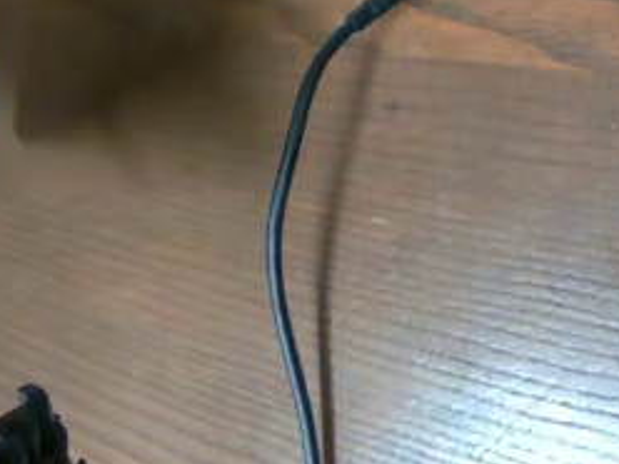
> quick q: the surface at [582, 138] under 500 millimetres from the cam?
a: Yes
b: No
a
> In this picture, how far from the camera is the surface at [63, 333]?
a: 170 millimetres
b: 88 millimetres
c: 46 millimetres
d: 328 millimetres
d
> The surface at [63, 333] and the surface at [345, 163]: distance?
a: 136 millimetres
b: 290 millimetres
a
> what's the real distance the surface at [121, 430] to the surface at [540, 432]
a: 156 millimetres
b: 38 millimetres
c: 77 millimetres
a
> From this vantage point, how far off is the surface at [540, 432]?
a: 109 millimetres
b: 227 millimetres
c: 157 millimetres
b
